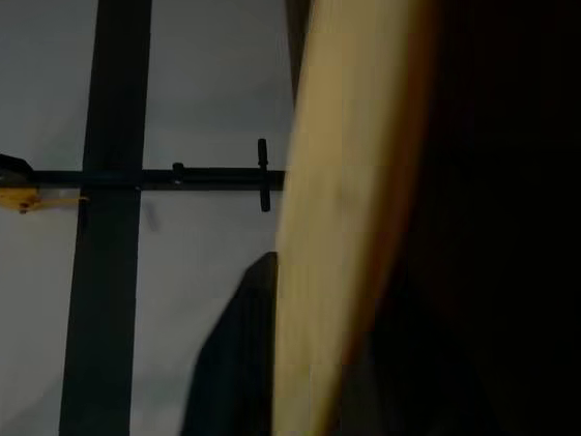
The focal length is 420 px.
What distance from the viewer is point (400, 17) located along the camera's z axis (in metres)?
0.075

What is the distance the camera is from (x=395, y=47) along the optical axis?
2.95 inches

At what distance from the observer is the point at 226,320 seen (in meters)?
0.076

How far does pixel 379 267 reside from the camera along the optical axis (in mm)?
68

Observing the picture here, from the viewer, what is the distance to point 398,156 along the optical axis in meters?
0.071

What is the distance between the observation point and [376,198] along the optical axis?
7.0cm

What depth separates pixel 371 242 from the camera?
0.223 feet

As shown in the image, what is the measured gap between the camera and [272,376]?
71 millimetres

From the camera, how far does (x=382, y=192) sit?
0.228 ft
